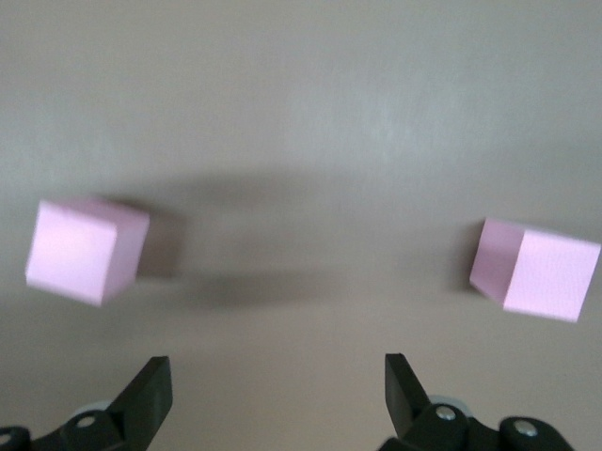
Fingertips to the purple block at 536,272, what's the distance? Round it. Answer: It measures 21 cm.
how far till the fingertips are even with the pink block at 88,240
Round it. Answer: About 11 cm.
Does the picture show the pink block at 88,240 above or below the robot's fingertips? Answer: The pink block at 88,240 appears above the robot's fingertips in the picture.
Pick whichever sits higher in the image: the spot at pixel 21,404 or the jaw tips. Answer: The jaw tips are higher in the image.
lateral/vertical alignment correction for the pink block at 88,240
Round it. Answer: Move 15 cm left and 4 cm up.
